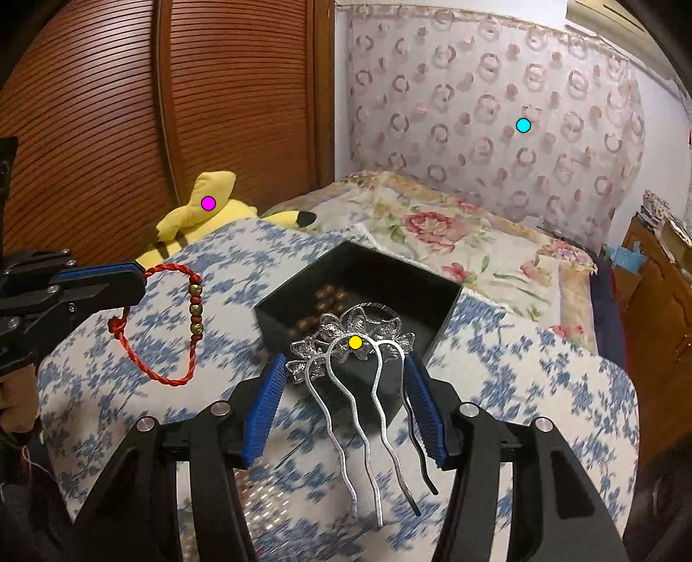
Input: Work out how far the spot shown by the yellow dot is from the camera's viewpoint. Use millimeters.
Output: 123
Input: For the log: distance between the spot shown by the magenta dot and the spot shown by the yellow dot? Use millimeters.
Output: 610
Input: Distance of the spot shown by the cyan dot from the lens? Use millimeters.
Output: 1208
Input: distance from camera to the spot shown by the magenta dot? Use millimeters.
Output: 568
